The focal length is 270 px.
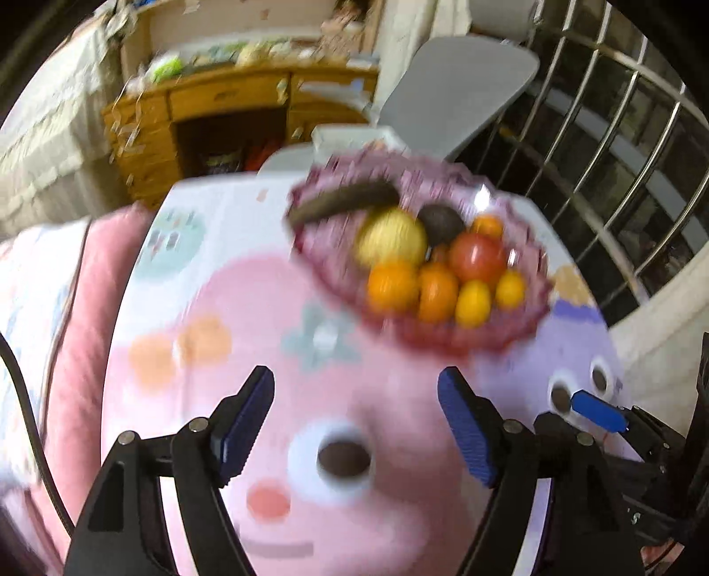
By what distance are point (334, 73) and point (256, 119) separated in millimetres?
592

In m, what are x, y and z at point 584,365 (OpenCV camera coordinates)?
(0.301, 0.084, 0.253)

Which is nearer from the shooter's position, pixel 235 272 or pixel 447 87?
pixel 235 272

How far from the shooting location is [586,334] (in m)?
0.281

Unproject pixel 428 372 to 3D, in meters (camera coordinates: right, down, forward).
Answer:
(0.067, 0.064, 0.229)

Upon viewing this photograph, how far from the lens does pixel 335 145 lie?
2.497 ft

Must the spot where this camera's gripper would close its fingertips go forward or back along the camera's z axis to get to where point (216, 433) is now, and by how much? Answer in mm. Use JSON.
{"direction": "back", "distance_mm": 62}

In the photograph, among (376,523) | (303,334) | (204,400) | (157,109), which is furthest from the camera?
(157,109)

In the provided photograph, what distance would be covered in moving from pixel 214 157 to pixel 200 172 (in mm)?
105

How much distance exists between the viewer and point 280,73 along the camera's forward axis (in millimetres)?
706

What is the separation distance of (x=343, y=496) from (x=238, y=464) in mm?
137

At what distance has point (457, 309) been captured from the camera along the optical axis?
21.3 centimetres

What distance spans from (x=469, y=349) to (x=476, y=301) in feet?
0.164

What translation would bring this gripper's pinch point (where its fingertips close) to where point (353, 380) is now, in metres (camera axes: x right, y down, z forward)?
(0.000, 0.030, 0.087)

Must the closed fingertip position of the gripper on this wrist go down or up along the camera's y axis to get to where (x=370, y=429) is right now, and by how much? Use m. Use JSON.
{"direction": "down", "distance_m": 0.066}

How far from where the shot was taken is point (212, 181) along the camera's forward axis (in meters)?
0.342

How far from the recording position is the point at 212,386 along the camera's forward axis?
0.196 m

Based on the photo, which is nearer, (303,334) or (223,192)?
(303,334)

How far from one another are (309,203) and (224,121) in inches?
56.37

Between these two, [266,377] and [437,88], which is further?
[437,88]

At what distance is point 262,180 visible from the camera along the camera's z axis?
0.352 m

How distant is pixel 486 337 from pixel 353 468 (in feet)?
0.460

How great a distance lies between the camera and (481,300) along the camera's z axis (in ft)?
0.665

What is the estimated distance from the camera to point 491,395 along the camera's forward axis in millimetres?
223

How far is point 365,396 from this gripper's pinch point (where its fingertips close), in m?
0.092

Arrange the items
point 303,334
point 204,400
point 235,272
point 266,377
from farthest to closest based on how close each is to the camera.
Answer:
point 235,272 > point 303,334 > point 204,400 > point 266,377

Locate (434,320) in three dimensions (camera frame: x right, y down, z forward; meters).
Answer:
(0.066, 0.016, 0.215)
